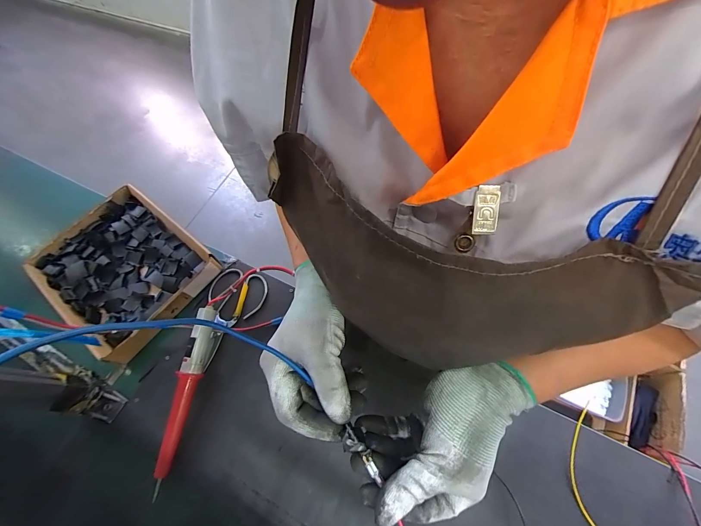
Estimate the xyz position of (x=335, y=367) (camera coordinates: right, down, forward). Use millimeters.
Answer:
(-12, 85, 256)

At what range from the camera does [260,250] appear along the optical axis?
5.321 ft

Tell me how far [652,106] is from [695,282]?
3.01 inches

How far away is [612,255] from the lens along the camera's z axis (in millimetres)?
144

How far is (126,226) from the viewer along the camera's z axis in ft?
2.289

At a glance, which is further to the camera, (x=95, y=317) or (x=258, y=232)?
(x=258, y=232)

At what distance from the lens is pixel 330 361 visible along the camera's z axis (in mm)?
256

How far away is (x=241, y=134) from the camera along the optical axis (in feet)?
0.707

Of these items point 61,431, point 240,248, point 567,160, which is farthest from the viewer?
point 240,248

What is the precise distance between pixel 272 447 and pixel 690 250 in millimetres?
540

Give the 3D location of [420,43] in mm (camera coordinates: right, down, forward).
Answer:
(31, -97, 139)

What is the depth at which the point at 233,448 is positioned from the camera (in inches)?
19.73

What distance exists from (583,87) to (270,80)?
15.3 cm

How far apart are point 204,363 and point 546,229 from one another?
548 millimetres

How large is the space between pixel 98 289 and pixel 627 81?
0.813 metres

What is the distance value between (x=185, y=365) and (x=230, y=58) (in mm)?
481

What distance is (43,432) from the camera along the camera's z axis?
47.7 cm

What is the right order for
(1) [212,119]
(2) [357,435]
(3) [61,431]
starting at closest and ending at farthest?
(1) [212,119] < (2) [357,435] < (3) [61,431]

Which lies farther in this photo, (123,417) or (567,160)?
(123,417)

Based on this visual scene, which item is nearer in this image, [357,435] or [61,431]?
[357,435]

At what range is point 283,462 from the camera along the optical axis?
0.488 m

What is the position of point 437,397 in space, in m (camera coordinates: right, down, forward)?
(0.072, 0.112, 0.261)

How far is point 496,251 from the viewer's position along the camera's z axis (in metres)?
0.167
